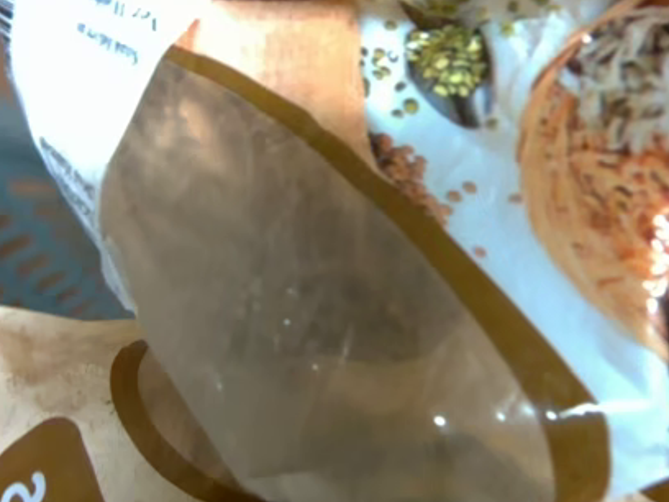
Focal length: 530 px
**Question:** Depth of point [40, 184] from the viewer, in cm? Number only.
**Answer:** 28.6

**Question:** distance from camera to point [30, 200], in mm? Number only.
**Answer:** 296

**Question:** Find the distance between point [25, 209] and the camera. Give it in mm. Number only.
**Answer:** 300

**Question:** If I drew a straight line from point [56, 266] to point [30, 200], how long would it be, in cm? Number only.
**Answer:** 7.1

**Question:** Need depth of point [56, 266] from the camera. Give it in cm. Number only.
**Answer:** 35.4

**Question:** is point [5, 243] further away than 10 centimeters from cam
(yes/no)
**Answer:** yes

